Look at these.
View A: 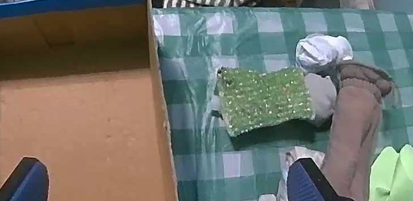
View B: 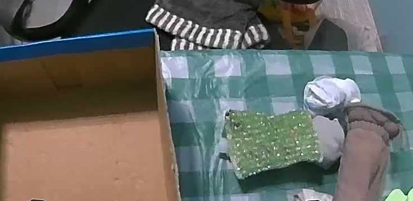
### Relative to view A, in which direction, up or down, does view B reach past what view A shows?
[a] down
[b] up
b

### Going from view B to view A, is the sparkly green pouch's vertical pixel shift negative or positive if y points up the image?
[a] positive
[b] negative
a

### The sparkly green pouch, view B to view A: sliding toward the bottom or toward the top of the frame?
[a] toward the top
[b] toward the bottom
a

